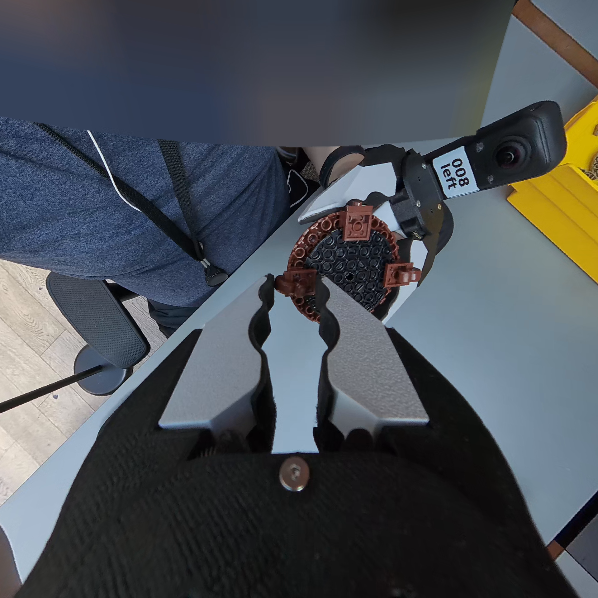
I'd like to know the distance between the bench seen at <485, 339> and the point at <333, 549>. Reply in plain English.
Measured point to point, the bench seen at <485, 339> and the point at <333, 549> are 41.5 cm apart.
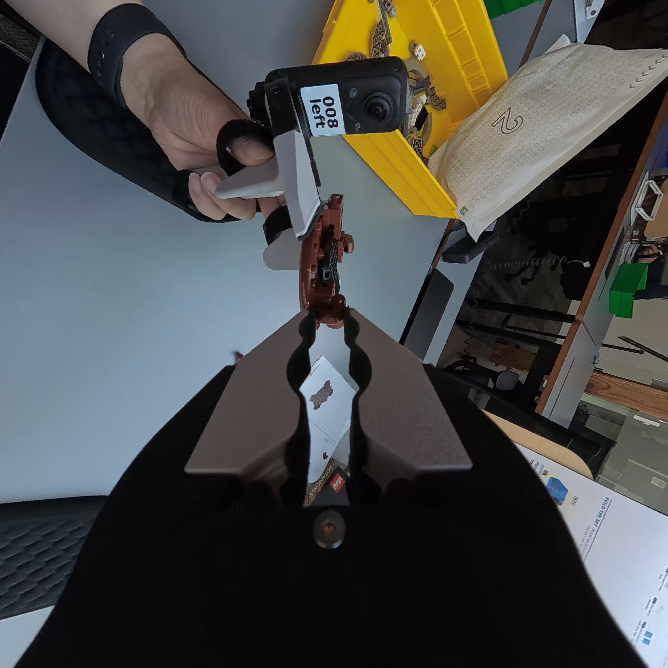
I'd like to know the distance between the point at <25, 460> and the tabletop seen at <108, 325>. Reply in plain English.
Measured point to point, the point at <25, 460> and the tabletop seen at <108, 325> are 15.7 cm apart.
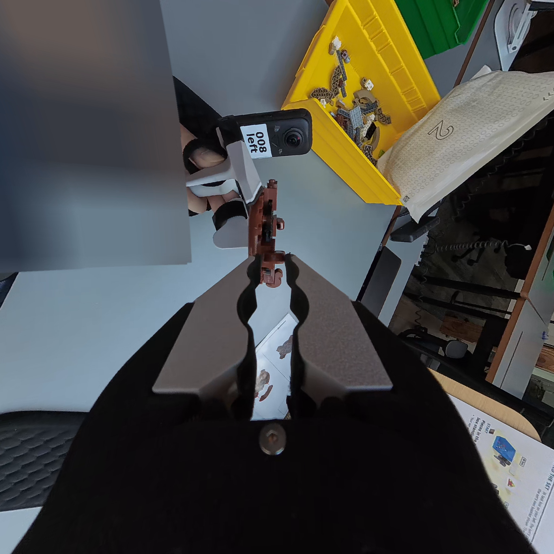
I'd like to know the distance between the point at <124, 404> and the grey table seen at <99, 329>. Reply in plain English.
Measured point to point, the point at <124, 404> and the grey table seen at <99, 329> are 34.4 cm apart.
